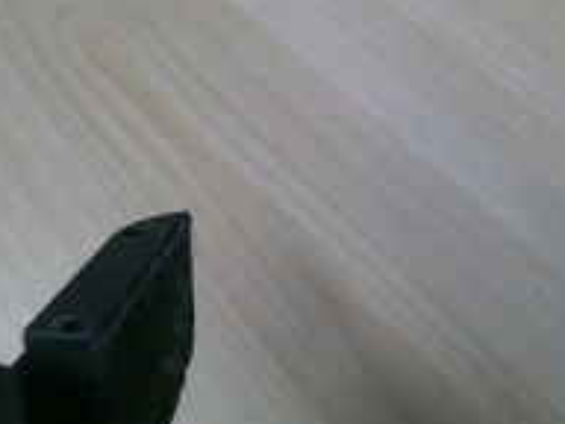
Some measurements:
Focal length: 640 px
point <163, 372> depth from viewpoint:
9 cm
deeper object, point <30, 10> vs point <469, 307>:
Point <30, 10>
point <381, 157> observed depth:
15 cm
depth reading for point <492, 307>:
14 cm
measured distance point <307, 107> to point <428, 13>:
4 cm
camera depth of point <428, 13>:
17 cm
point <307, 107> camera range:
16 cm
